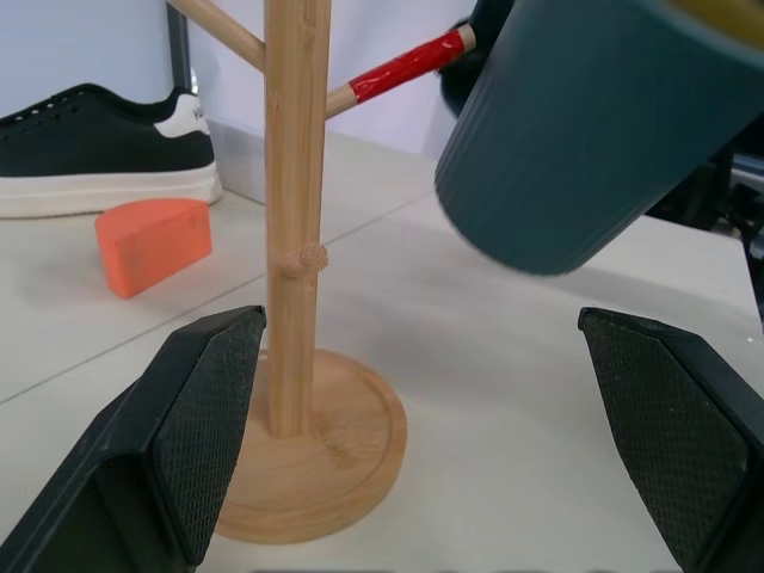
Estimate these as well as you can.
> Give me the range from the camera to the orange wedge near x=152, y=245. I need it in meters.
around 0.356 meters
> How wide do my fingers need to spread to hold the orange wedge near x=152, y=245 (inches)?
around 2.5 inches
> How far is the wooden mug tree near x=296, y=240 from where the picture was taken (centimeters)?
around 18.2 centimeters
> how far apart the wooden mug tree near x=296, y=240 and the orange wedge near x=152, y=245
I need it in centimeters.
around 22.5 centimeters
